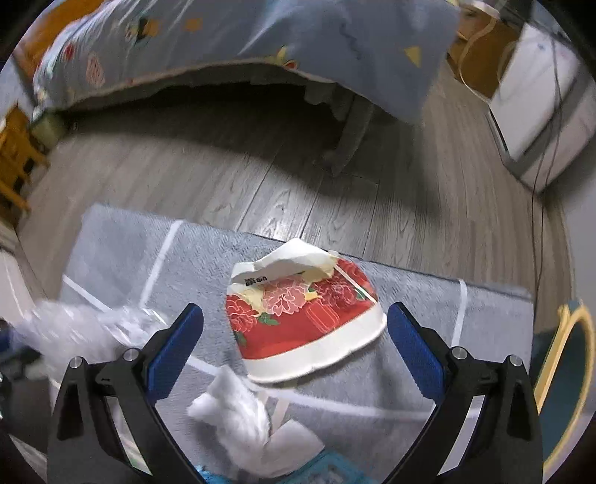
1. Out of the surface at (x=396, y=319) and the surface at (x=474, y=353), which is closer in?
The surface at (x=396, y=319) sits closer.
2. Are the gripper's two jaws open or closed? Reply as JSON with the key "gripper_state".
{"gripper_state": "open"}
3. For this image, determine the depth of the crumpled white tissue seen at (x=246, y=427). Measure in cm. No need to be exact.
About 12 centimetres from the camera.
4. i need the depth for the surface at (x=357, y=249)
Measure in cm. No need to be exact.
Maybe 41 centimetres.
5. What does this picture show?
A robot gripper with blue pads is held over a red, floral-patterned item and a crumpled white tissue on a grey rug with white lines, with a bed and a wood-look floor behind.
